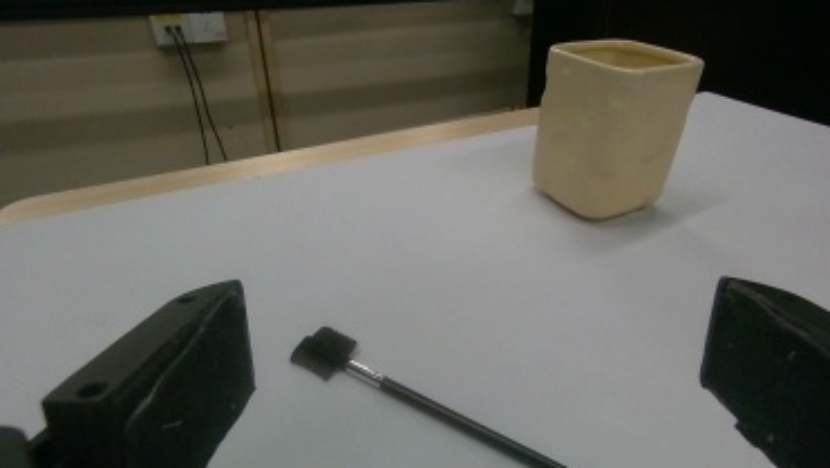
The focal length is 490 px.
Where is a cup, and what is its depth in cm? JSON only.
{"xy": [614, 126], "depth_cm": 31.0}
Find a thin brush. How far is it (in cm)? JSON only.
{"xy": [457, 422], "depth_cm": 20.9}
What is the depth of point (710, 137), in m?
0.51
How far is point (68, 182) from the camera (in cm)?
124.9
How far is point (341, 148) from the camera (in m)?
0.52
